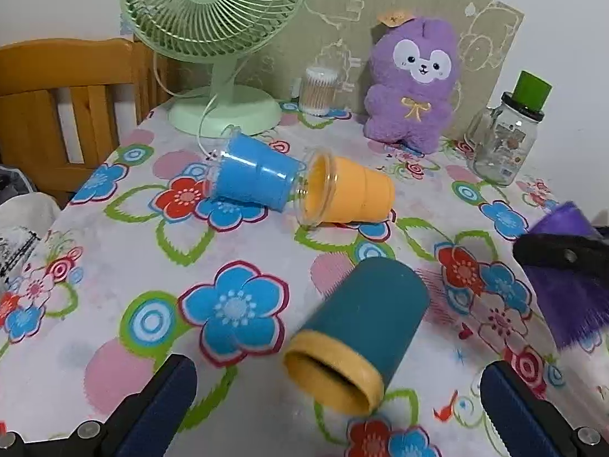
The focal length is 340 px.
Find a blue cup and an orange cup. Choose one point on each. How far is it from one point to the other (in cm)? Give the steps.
Blue cup: pixel (252, 178), depth ≈ 30.4 cm
Orange cup: pixel (352, 194), depth ≈ 30.5 cm
Gap across the image ≈ 9.4 cm
Depth gap = 30.5 - 30.4 = 0.1 cm
Distance = sqrt(gap across the image^2 + depth gap^2) = sqrt(9.4^2 + 0.1^2) = 9.4 cm
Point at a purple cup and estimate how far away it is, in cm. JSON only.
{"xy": [575, 295], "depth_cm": 14.7}
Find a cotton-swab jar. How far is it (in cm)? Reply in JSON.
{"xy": [319, 91], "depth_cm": 49.9}
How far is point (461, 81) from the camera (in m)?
0.52
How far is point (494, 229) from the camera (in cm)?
40.8
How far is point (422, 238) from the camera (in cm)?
36.2
